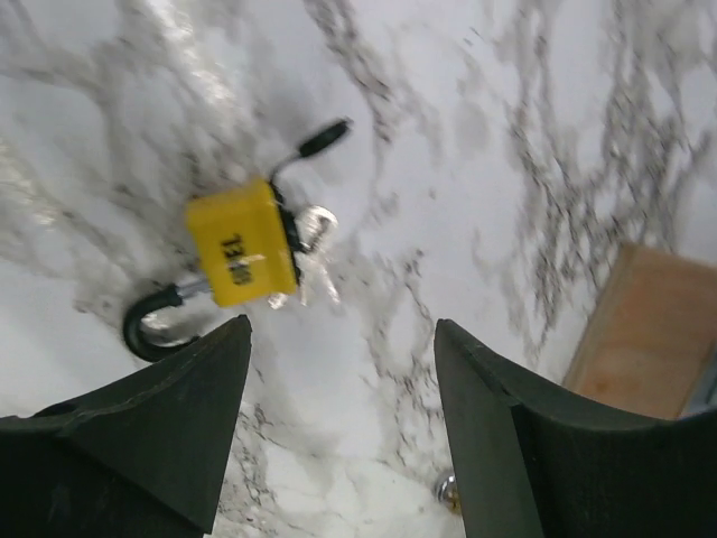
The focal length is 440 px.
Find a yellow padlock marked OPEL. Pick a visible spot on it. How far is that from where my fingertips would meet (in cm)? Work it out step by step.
Where the fingertips would meet: at (342, 329), depth ≈ 14.9 cm
Yellow padlock marked OPEL: at (242, 226), depth ≈ 16.8 cm
Forward = object depth − fingertip depth = 16.8 − 14.9 = 1.9 cm
Right of the fingertips ≈ -3.9 cm
Down from the fingertips ≈ -3.7 cm
Straight-line distance = √(forward² + right² + down²) = √(1.9² + (-3.9)² + (-3.7)²) = 5.7 cm
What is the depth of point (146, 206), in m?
0.177
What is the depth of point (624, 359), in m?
0.342
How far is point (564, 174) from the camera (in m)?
0.267
